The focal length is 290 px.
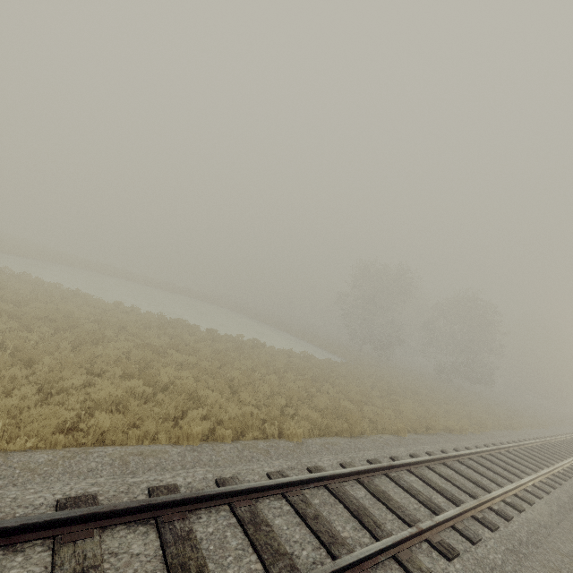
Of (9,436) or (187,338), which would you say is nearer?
(9,436)

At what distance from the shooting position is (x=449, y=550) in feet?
16.2

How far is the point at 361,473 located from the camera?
21.1 ft

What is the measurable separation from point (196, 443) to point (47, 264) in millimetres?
34302

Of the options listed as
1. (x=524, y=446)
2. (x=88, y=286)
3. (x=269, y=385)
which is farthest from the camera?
(x=88, y=286)

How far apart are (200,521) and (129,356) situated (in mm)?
8060

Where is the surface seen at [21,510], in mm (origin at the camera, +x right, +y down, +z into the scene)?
(-3055, 2590, 3309)

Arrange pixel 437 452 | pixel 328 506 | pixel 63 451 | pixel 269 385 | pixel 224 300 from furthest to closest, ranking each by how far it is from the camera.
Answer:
pixel 224 300 → pixel 269 385 → pixel 437 452 → pixel 328 506 → pixel 63 451

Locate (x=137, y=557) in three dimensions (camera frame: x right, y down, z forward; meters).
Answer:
(-1.67, 3.04, 3.21)

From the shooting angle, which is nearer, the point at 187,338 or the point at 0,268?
the point at 187,338

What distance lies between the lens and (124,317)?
15531 mm

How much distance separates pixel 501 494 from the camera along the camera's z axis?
7.72m

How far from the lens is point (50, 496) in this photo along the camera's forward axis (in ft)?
11.8

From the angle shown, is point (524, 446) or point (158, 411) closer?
point (158, 411)

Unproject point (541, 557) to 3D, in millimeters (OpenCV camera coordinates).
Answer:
(5300, 5635, 5961)

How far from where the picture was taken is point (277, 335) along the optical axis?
114ft

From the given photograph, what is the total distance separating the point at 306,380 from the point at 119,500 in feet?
37.1

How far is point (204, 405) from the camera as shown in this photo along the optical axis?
8.61 metres

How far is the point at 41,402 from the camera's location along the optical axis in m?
6.59

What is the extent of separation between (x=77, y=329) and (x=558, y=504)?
17.4 m

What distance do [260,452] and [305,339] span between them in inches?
1250

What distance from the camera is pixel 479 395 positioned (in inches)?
1377
